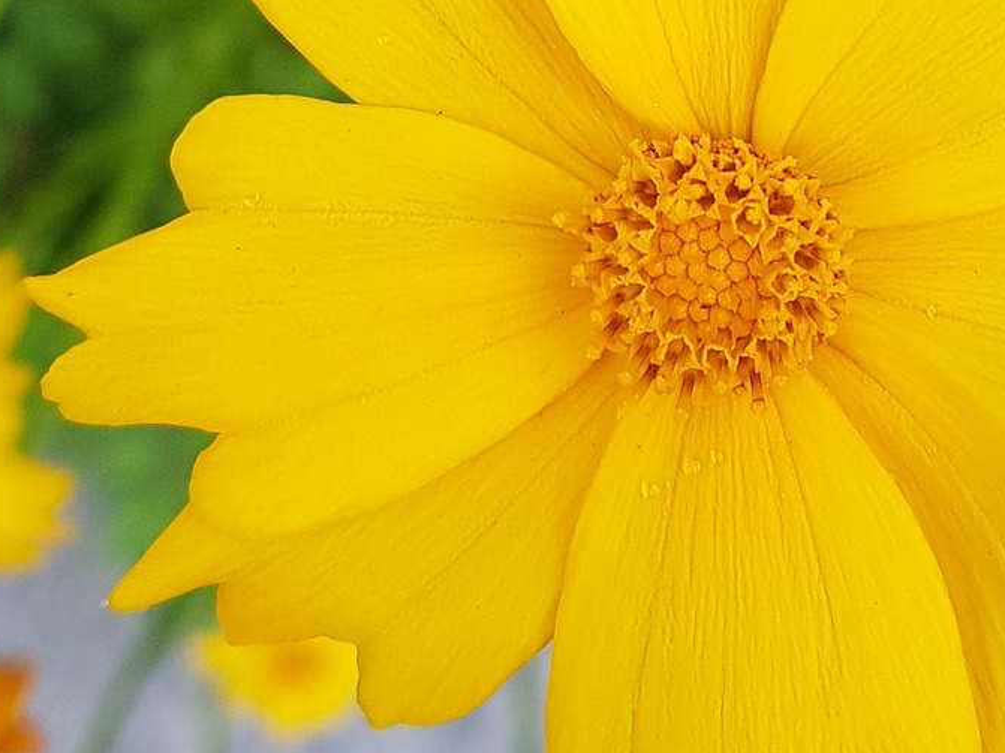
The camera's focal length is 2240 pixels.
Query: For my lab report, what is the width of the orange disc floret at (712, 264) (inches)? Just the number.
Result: 0.4
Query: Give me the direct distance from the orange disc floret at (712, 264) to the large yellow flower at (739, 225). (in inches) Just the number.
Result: 0.1
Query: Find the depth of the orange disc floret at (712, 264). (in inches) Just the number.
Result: 3.5
